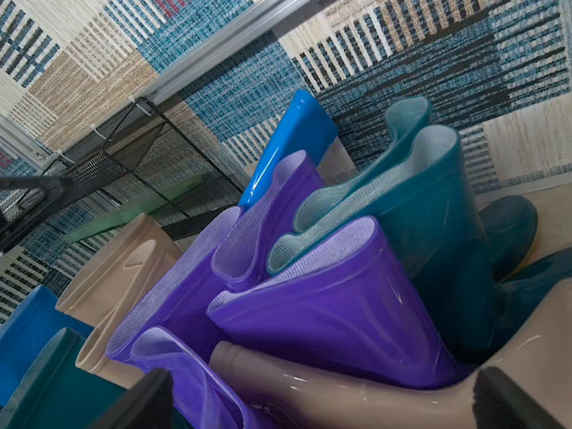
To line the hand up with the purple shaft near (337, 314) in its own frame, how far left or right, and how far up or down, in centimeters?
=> 0.8 cm right and 8.5 cm down
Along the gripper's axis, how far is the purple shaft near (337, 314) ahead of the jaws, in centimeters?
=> 11.7 cm
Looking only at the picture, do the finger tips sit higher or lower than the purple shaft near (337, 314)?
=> lower
